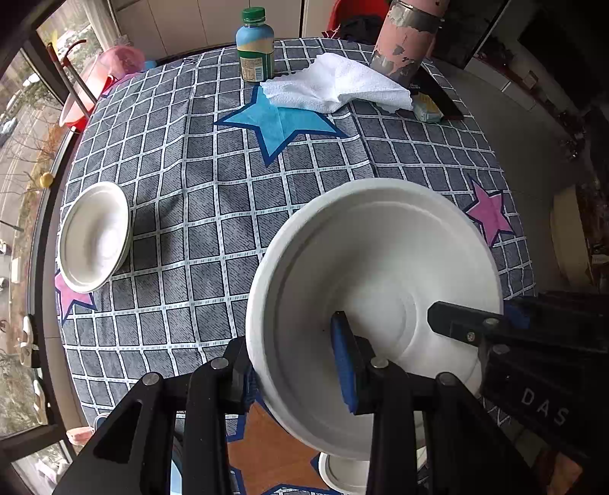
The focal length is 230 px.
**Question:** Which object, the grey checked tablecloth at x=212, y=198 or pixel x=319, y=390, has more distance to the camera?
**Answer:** grey checked tablecloth at x=212, y=198

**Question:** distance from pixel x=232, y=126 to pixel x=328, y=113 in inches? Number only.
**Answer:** 5.0

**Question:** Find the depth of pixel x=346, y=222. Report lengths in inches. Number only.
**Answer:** 4.3

